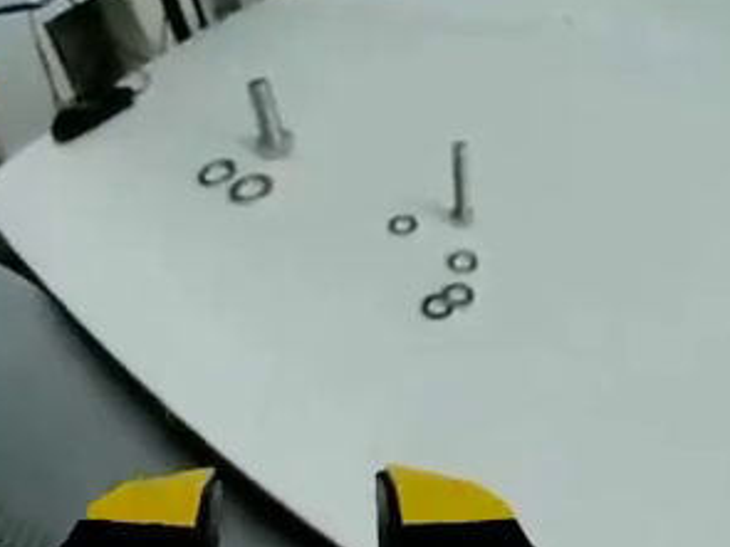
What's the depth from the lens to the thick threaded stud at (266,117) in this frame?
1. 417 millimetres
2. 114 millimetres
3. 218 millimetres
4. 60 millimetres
1.
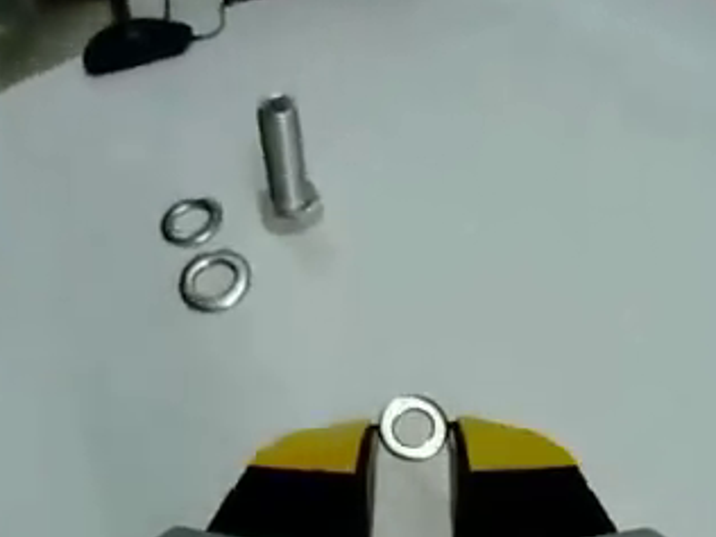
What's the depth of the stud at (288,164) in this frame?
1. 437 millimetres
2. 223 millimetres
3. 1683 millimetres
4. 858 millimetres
2.
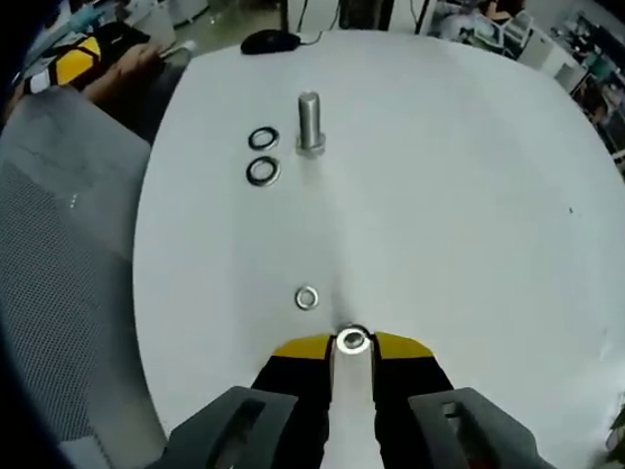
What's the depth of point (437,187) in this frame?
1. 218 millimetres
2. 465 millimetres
1.
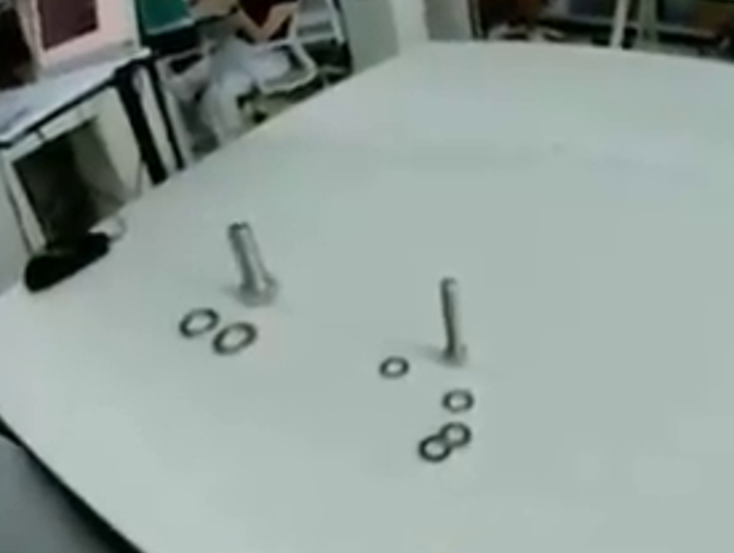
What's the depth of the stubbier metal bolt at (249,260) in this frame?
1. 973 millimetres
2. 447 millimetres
2.
